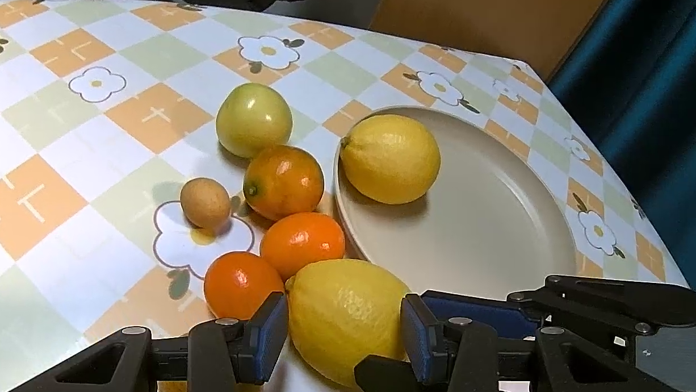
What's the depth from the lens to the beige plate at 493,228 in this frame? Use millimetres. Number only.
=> 299
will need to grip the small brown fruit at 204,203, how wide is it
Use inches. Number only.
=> 1.1
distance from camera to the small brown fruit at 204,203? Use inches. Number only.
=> 8.3
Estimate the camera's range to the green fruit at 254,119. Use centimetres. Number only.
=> 23.8
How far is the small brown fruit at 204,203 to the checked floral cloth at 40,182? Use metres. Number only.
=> 0.102
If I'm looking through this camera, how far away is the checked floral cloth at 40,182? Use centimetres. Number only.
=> 19.7
